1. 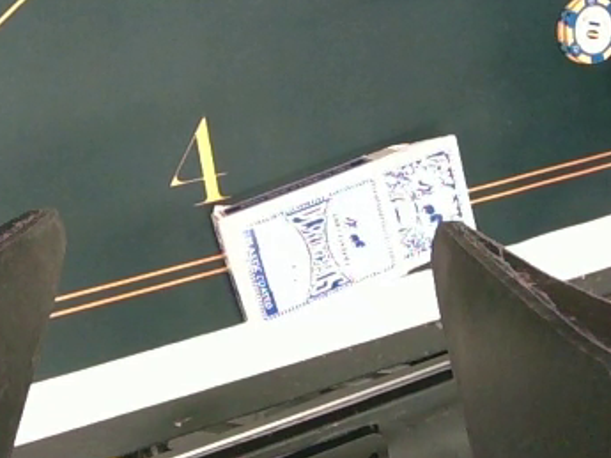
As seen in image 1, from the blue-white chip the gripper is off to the left.
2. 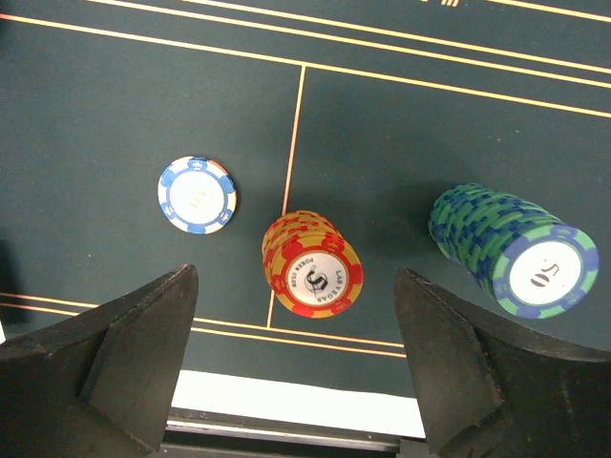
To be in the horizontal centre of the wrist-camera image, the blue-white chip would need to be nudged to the right.
